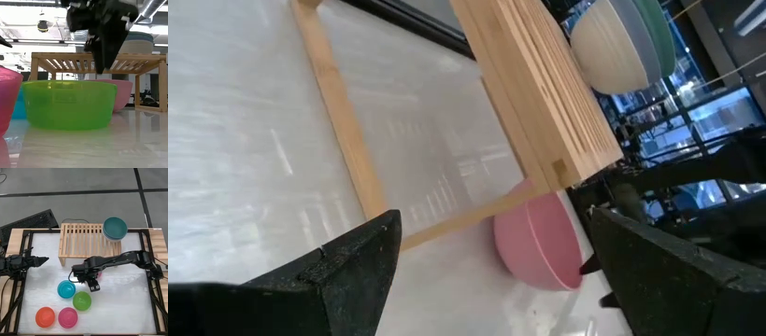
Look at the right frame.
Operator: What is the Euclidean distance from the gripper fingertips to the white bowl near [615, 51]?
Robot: From the end effector fingertips to the white bowl near [615, 51] it is 15.5 inches.
